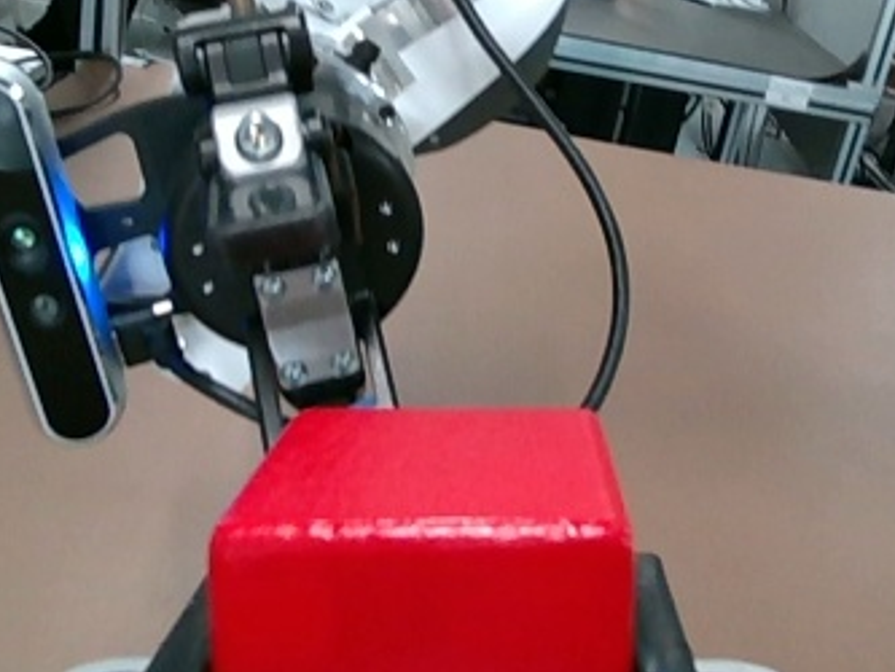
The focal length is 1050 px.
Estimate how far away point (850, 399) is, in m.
0.807
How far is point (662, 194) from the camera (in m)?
1.190
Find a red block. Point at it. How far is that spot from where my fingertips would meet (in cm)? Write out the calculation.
Where the fingertips would meet: at (437, 607), depth ≈ 16.4 cm
Red block: at (420, 571), depth ≈ 12.1 cm
Ahead = object depth - fingertip depth = 12.1 - 16.4 = -4.3 cm
Right of the fingertips ≈ 0.1 cm
Down from the fingertips ≈ -2.1 cm
Total distance = √(ahead² + right² + down²) = √((-4.3)² + 0.1² + (-2.1)²) = 4.8 cm
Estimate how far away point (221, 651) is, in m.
0.122
